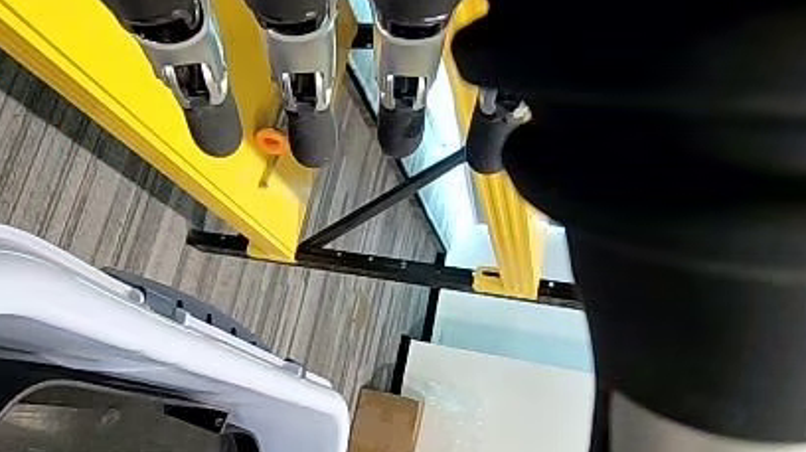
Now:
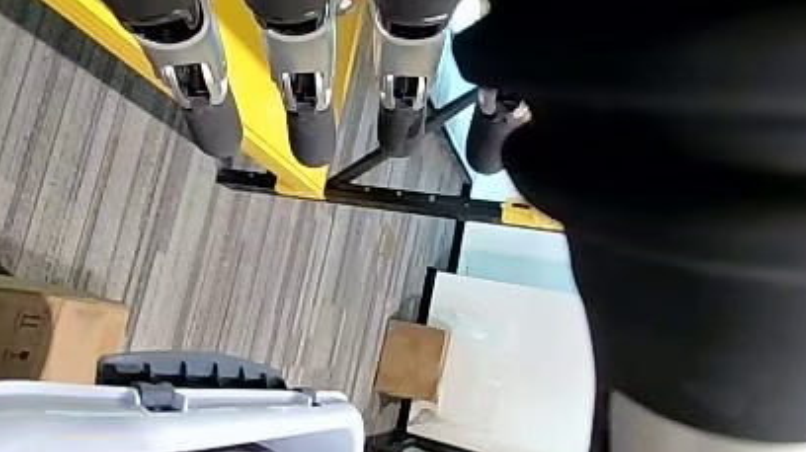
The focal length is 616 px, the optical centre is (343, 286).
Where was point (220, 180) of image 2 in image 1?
[190, 242]
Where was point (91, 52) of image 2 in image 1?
[64, 111]
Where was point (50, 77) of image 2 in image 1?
[19, 135]
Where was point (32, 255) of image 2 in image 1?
out of view
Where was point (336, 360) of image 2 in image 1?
hidden
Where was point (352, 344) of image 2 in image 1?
hidden
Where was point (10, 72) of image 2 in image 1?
out of view
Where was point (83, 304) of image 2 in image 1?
hidden
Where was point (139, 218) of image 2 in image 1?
hidden
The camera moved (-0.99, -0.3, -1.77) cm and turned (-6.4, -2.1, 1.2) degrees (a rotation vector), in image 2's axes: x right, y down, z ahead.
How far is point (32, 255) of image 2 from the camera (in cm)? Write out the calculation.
Match in image 1: out of view, so can't triangulate
Estimated depth ≈ 74.5 cm
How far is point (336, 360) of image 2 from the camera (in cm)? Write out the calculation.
Match in image 1: hidden, so can't triangulate
Estimated depth ≈ 158.1 cm
